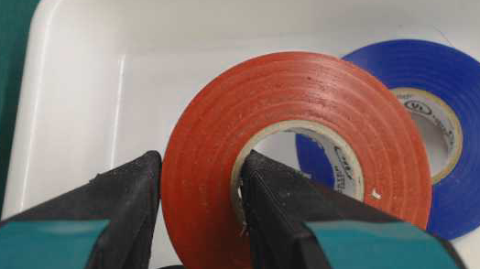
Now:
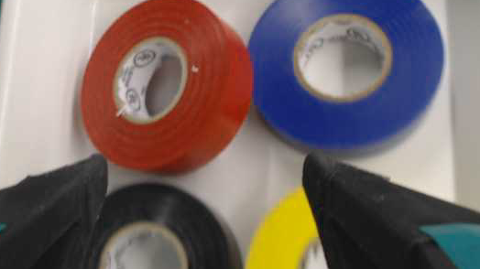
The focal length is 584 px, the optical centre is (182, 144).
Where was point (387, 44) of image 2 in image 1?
[453, 123]
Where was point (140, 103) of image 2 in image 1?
hidden
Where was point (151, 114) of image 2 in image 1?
hidden
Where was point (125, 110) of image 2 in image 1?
hidden
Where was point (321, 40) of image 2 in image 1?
hidden
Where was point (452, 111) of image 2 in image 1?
out of view
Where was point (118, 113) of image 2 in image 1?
hidden
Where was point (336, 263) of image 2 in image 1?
on the gripper
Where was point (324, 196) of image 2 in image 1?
on the gripper
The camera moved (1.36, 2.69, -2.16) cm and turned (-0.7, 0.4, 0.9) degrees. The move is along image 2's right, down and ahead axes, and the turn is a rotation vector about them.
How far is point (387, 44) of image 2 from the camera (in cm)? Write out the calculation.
In image 1: (453, 123)
Lens distortion: small
With the camera's turn undone = (453, 123) rotated by (0.7, -0.4, -0.9) degrees = (448, 112)
Disparity in y = 112 - 44 = 68 px
Pixels from centre = 112 - 144 = -32 px
Depth = (focal length * move down - pixels from centre * move ahead) / disparity = (584 * 2.69 - (-32) * (-2.16)) / 68 = (1570.96 - 69.12) / 68 = 1501.84 / 68 = 22.1 cm
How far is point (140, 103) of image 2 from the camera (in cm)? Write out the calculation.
In image 1: hidden, so can't triangulate
Estimated depth ≈ 24.9 cm
